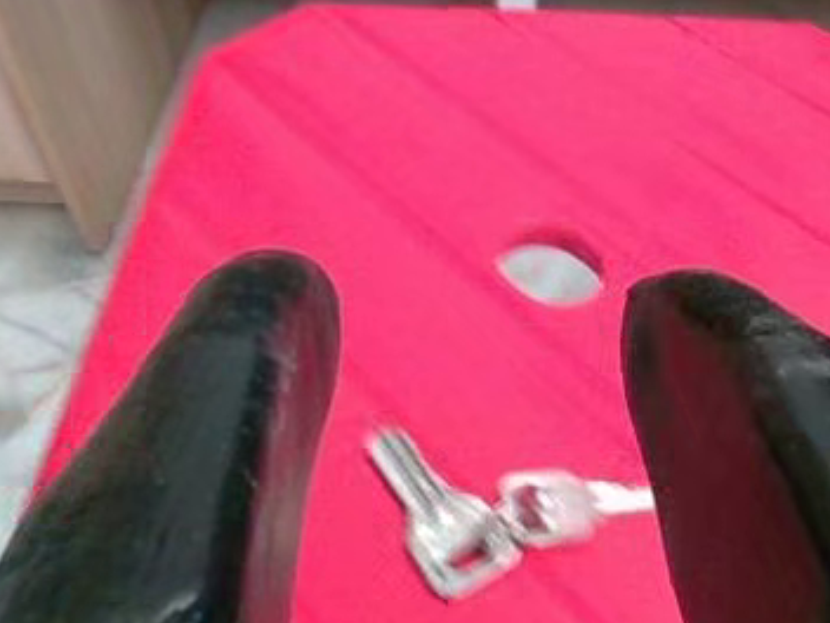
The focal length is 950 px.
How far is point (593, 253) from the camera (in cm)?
28.2
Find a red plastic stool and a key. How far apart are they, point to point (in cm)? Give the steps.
Red plastic stool: pixel (392, 145), depth ≈ 31.3 cm
Key: pixel (460, 546), depth ≈ 22.0 cm
Difference in the image plane ≈ 11.3 cm
Depth difference = 31.3 - 22.0 = 9.3 cm
Total distance = √(difference in the image plane² + depth difference²) = √(11.3² + 9.3²) = 14.6 cm
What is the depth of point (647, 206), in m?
0.292
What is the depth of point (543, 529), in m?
0.223
